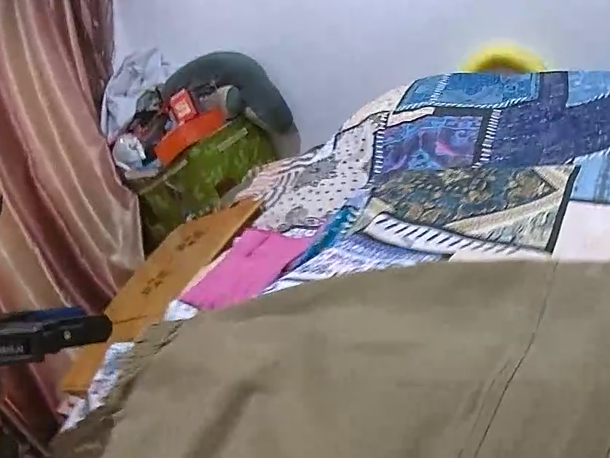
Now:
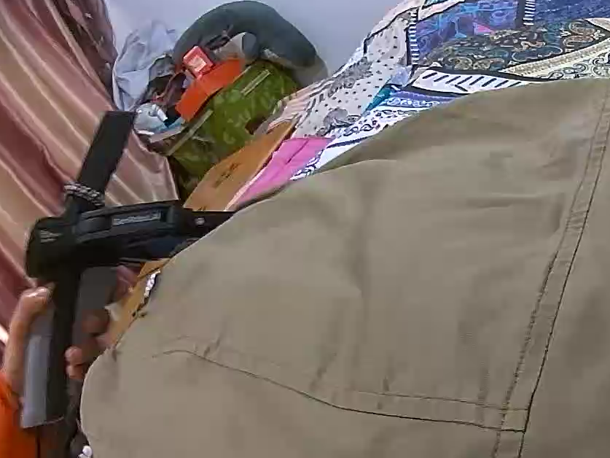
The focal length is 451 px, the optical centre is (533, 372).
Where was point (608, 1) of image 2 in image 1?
[564, 136]
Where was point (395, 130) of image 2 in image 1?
[341, 280]
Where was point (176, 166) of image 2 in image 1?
[145, 207]
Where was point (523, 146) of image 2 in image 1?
[449, 331]
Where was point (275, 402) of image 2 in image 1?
out of view
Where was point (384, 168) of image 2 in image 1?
[329, 337]
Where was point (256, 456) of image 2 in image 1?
out of view
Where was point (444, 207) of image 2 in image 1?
[374, 396]
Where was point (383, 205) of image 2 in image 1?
[325, 383]
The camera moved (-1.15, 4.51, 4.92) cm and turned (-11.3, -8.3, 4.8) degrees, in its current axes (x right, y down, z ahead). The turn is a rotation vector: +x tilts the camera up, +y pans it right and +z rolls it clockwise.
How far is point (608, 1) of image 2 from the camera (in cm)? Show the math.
In image 1: (564, 136)
Lens distortion: too large to triangulate
Estimated depth ≈ 41.3 cm
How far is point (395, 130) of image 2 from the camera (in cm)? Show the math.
In image 1: (341, 280)
Lens distortion: too large to triangulate
Estimated depth ≈ 24.8 cm
